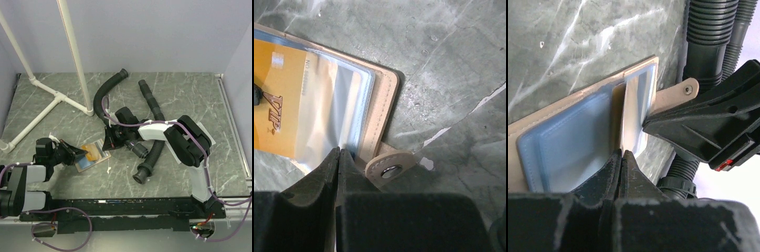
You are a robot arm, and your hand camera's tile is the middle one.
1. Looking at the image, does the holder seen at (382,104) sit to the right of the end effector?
yes
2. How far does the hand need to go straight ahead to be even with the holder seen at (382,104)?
approximately 8 millimeters
